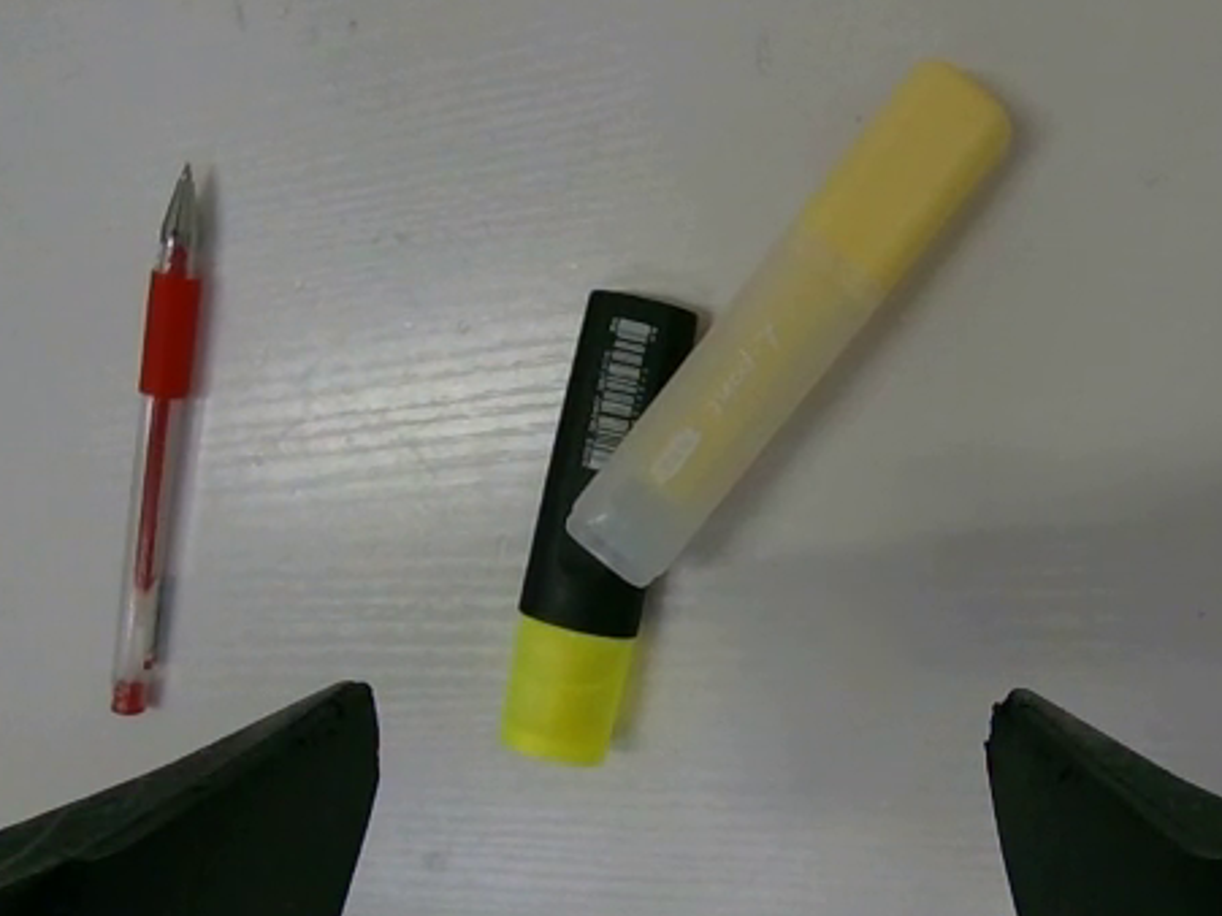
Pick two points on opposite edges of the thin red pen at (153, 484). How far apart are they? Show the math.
Real span ≈ 13.7 cm
Edges: (128, 714), (189, 165)
Span in pixels = √((189 − 128)² + (714 − 165)²) = 552 px
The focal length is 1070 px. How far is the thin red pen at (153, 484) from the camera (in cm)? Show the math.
Depth = focal length × real span / span in pixels = 1070 × 13.7 / 552 = 26.6 cm
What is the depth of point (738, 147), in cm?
22.4
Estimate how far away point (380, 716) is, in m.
0.27
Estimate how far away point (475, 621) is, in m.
0.26
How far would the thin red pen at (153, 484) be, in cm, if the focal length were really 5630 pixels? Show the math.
Depth = focal length × real span / span in pixels = 5630 × 13.7 / 552 = 139.7 cm
